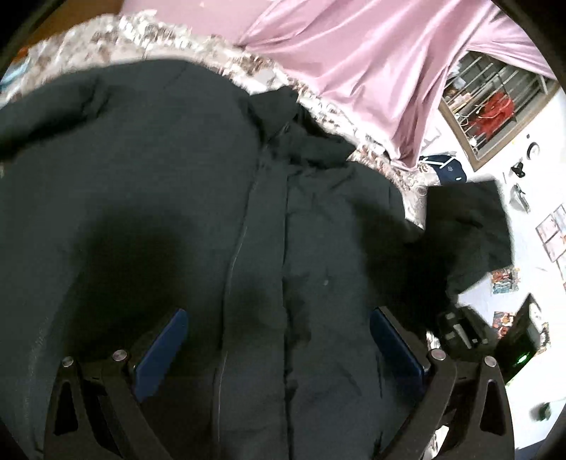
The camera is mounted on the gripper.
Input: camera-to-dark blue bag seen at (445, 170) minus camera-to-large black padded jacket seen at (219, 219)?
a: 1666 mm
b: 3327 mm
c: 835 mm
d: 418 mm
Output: c
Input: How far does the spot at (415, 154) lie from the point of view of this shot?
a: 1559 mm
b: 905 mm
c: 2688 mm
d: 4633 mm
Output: b
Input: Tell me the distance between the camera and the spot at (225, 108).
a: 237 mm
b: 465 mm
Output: a
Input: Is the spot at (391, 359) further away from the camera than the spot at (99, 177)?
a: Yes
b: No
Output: b
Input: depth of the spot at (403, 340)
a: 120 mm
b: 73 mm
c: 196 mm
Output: b
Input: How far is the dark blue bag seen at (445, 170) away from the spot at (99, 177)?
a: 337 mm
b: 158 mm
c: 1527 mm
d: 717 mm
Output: c
